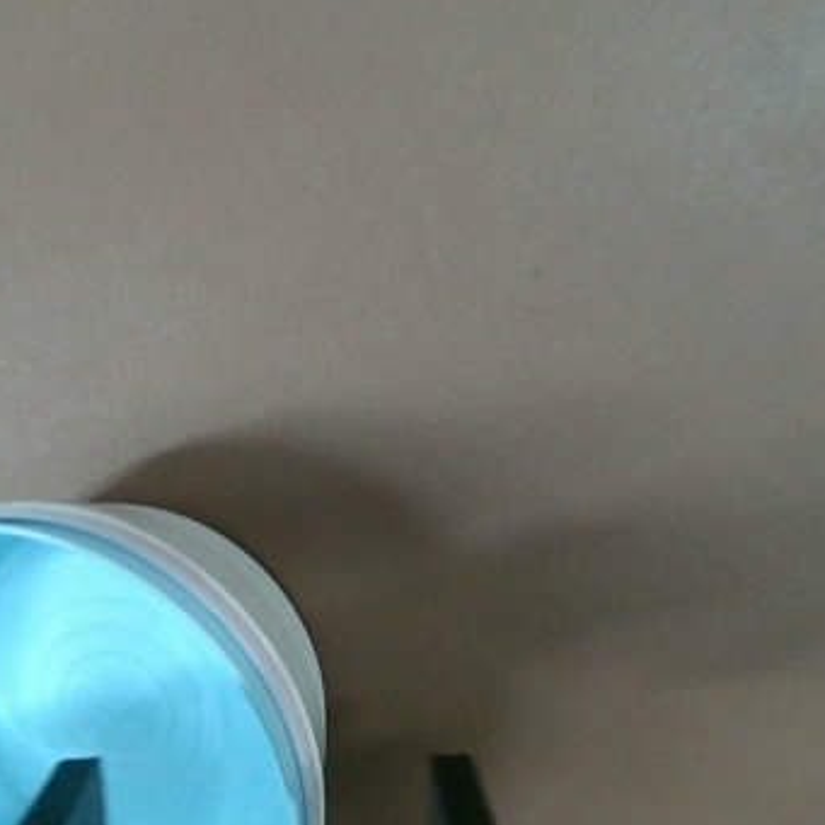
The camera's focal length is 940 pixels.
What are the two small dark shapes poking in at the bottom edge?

They look like the tips of the gripper's fingers.

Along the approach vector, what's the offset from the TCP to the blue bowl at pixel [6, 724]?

6.1 centimeters

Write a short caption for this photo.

A gripper's view of a round container on a plain surface.

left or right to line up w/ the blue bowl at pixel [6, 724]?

left

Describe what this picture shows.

A round, pale container with a shiny light blue inside sits at the lower left of a plain brownish-grey surface, with soft shadows beside it and two dark gripper tips at the bottom edge.

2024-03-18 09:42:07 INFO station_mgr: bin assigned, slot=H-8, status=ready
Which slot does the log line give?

The slot is H-8.

